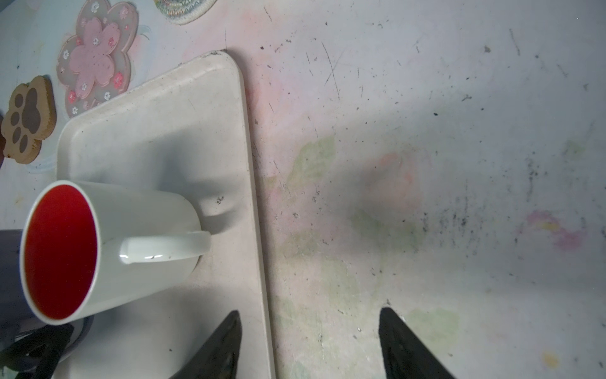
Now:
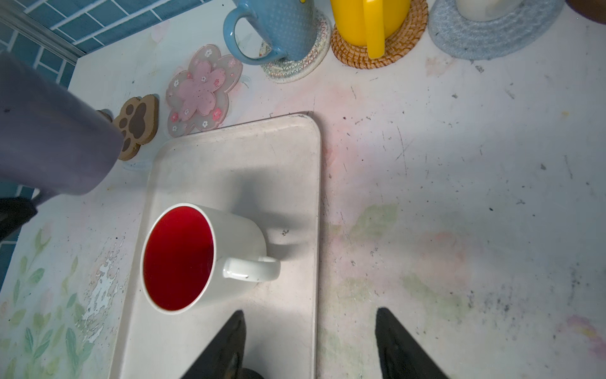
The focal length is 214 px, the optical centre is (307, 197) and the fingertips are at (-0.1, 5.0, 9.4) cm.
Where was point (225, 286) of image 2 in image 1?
[136, 274]
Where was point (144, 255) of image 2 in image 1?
[23, 261]
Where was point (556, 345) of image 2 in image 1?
[519, 248]
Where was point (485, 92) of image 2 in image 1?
out of view
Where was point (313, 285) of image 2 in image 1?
[257, 251]
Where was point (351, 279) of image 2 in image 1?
[296, 233]
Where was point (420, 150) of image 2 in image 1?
[350, 65]
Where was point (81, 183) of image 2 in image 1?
out of view
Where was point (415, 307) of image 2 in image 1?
[367, 247]
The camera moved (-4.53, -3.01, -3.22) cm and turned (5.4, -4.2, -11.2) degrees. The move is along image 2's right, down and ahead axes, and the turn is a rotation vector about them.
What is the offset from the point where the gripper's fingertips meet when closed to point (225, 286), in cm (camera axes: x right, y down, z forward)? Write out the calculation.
Match in image 1: (136, 274)
Lens distortion: small
Without the rotation = (136, 274) rotated by (-5.4, 4.2, 11.2) degrees = (143, 259)
Shift in x = 143 − 225 = -82 px
Pixels from centre = 143 − 307 = -164 px
Depth = (focal length × move right − pixels from centre × move ahead) ÷ shift = (214 × (-4.53) − (-164) × (-3.22)) ÷ (-82) = (-969.42 − 528.08) ÷ (-82) = -1497.5 ÷ (-82) = 18.3 cm
Right of the camera ≈ -7.1 cm
Down from the camera ≈ 7.1 cm
From the fingertips = (right, down, depth) − fingertips = (-7.1, 7.1, 18.3) − (-0.1, 5.0, 9.4) = (-7.0, 2.1, 8.9) cm
Is that point where the fingertips would close? no
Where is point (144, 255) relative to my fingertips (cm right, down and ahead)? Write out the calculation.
Match in image 1: (23, 261)
Lens distortion: small
Without the rotation = (23, 261) rotated by (-5.4, 4.2, 11.2) degrees = (50, 225)
Shift in x = 50 − 144 = -94 px
Pixels from centre = 50 − 307 = -257 px
Depth = (focal length × move right − pixels from centre × move ahead) ÷ shift = (214 × (-4.53) − (-257) × (-3.22)) ÷ (-94) = (-969.42 − 827.54) ÷ (-94) = -1796.96 ÷ (-94) = 19.1 cm
Right of the camera ≈ -14.6 cm
Down from the camera ≈ 4.9 cm
From the fingertips = (right, down, depth) − fingertips = (-14.6, 4.9, 19.1) − (-0.1, 5.0, 9.4) = (-14.5, -0.1, 9.7) cm
Is that point where the fingertips would close? no
